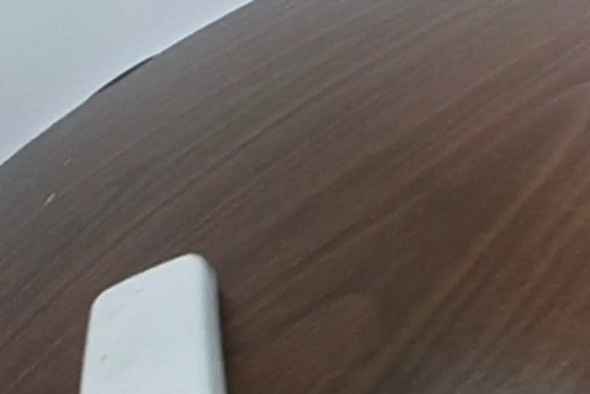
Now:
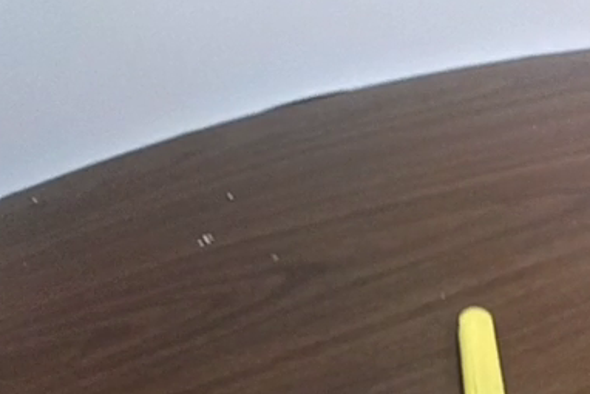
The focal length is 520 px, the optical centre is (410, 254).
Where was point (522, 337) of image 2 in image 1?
[331, 130]
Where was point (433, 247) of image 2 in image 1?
[241, 111]
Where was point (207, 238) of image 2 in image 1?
[51, 197]
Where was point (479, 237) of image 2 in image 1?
[280, 87]
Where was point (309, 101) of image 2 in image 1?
[125, 75]
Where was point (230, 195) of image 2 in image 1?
[67, 161]
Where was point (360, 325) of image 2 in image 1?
[184, 184]
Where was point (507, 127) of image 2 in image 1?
[298, 17]
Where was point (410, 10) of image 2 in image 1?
out of view
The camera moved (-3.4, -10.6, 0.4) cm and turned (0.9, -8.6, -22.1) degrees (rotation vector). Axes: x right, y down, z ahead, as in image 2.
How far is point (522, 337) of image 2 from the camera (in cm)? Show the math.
In image 1: (331, 130)
Lens distortion: small
Corrected for the turn = (331, 130) rotated by (-0.9, 8.6, 22.1) degrees = (458, 133)
Disparity in y = 133 - 337 = -204 px
Pixels from centre = 133 - 254 = -121 px
Depth = (focal length * move down - pixels from centre * move ahead) / disparity = (520 * (-10.6) - (-121) * 0.4) / (-204) = (-5512 - (-48.4)) / (-204) = -5463.6 / (-204) = 26.8 cm
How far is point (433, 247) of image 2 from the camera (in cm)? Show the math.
In image 1: (241, 111)
Lens distortion: too large to triangulate
Depth by eye ~ 31.5 cm
